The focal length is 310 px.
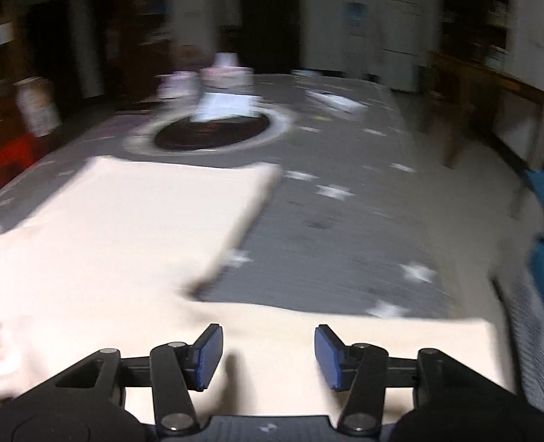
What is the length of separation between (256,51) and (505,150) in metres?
3.726

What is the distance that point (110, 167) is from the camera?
1.313ft

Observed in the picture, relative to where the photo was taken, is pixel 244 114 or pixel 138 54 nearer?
pixel 244 114

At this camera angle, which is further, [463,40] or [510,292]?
[463,40]

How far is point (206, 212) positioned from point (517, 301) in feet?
3.354

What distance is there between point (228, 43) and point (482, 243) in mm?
4193

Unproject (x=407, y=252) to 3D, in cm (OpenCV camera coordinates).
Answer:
(12.0, 2.5, 25.6)

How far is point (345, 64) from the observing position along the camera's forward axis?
4293 mm

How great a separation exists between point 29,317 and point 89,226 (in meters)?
0.126

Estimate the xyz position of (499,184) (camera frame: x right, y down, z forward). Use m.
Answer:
(1.661, -0.322, 1.817)

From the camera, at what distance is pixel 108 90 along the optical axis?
389.2 centimetres

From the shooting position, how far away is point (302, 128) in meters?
0.521

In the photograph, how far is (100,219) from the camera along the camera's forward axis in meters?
0.300

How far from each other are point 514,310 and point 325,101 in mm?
886

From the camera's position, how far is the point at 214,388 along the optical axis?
15.8 cm

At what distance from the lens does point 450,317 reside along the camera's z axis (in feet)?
0.643

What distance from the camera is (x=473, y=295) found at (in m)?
1.013

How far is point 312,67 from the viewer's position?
14.535 ft

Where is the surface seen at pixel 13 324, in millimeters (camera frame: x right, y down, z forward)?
(-216, 78, 179)

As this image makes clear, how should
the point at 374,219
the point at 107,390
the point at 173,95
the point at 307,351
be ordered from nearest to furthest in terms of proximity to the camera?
the point at 107,390 < the point at 307,351 < the point at 374,219 < the point at 173,95

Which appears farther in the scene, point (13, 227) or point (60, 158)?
point (60, 158)

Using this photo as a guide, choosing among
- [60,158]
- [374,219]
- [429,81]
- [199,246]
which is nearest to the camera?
[199,246]

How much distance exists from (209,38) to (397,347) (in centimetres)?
446.6
